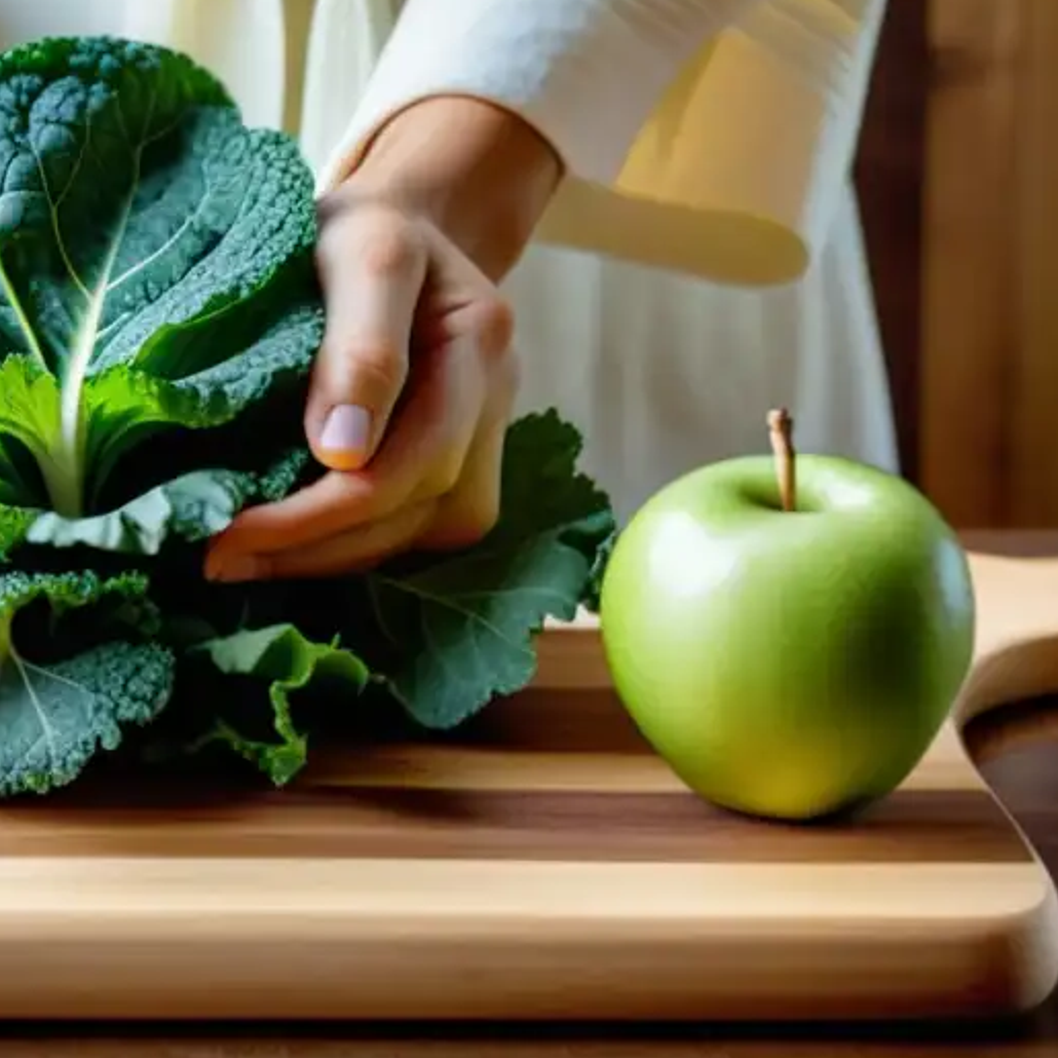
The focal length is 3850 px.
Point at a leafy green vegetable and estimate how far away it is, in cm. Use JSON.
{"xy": [31, 485], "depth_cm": 90.4}
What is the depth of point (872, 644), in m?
0.841
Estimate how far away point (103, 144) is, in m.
0.934
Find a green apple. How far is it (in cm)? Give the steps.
Position in the image: (789, 631)
Edge pixels: (625, 526), (939, 728)
Size in pixels = √((939 − 625)² + (728 − 526)²) = 373 px
Physical size ≈ 8.2 cm
Depth = focal length × physical size / size in pixels = 3850 × 8.2 / 373 = 84.6 cm
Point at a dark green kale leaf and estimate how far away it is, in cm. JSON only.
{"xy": [81, 274], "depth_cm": 93.4}
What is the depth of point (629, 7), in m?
1.034
